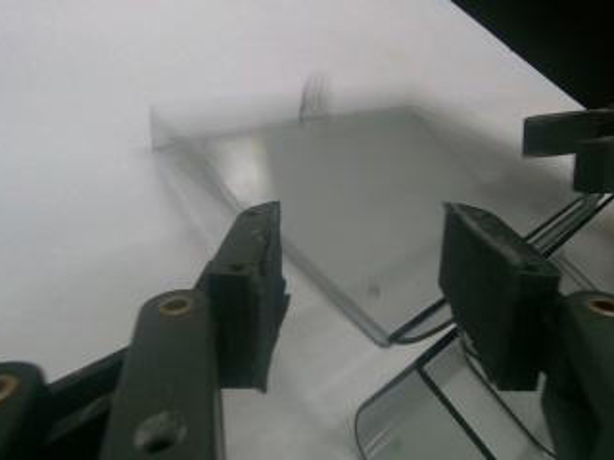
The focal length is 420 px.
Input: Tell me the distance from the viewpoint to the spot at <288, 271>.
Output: 15.8 centimeters.
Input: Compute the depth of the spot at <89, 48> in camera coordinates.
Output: 19.9 centimeters.
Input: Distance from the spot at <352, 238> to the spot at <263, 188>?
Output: 4.4 centimeters.
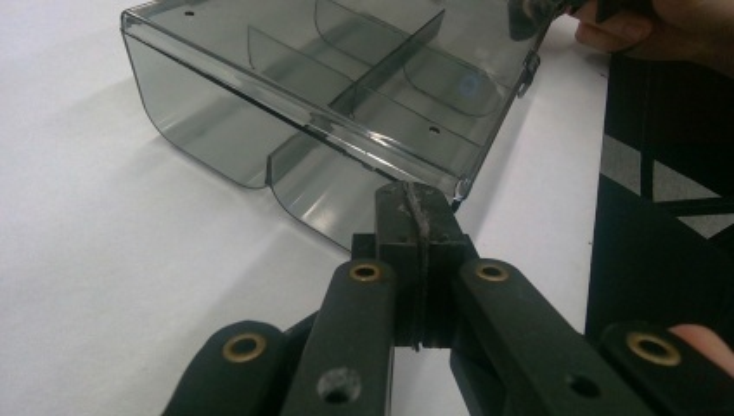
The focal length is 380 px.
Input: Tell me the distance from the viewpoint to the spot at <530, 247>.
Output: 16.8 centimeters.
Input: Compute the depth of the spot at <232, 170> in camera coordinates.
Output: 14.8 centimeters.
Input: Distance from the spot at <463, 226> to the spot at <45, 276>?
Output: 14.9 centimeters.
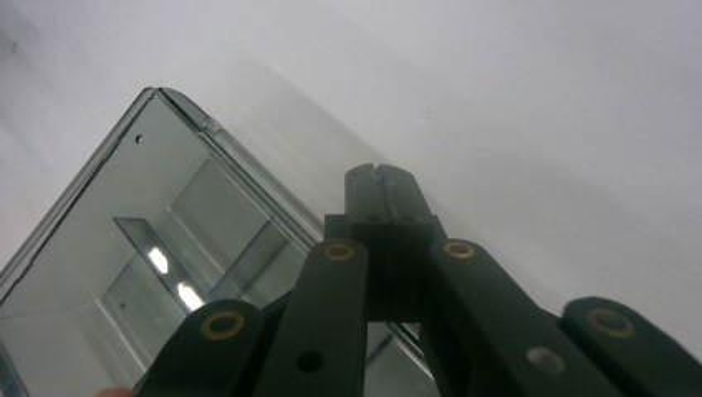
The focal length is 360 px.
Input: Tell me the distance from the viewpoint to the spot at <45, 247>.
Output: 14.4 centimeters.
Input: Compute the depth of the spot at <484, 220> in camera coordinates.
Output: 13.4 centimeters.
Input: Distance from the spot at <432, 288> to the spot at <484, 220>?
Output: 7.0 centimeters.
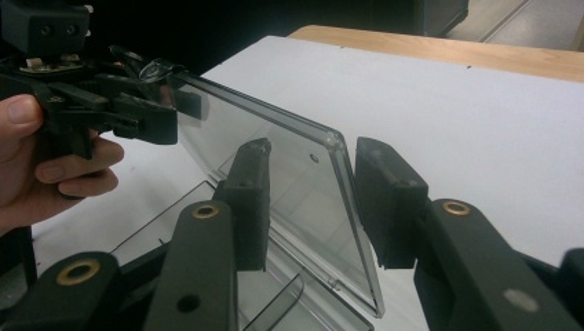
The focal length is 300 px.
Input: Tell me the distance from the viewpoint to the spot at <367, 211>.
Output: 9.2 centimeters.
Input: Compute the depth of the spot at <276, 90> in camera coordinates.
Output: 43.8 centimeters.
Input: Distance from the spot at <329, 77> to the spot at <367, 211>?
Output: 35.8 centimeters.
